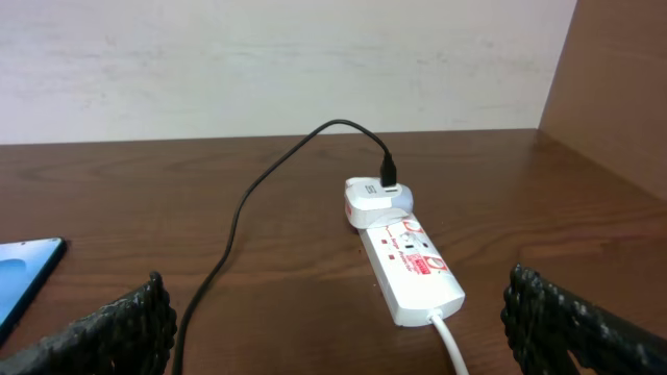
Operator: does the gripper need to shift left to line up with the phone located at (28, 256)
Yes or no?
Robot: yes
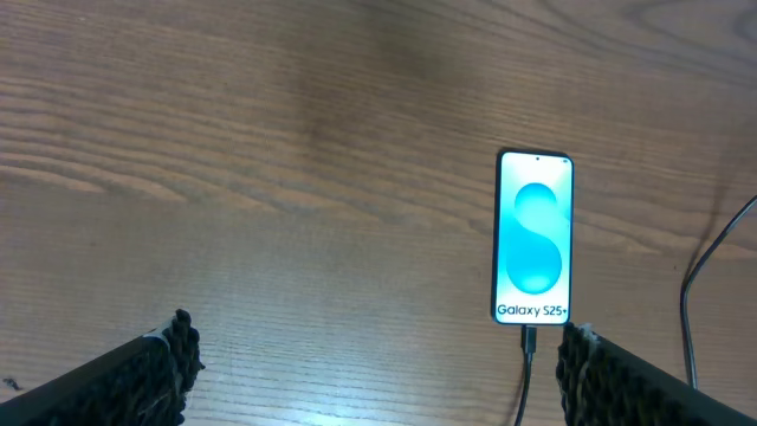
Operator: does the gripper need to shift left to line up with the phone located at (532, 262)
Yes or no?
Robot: no
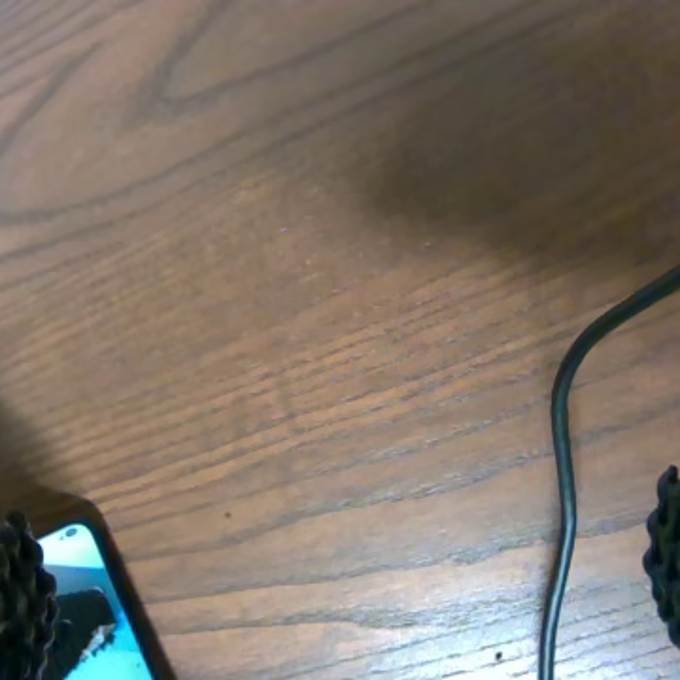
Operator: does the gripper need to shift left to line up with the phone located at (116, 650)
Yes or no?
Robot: yes
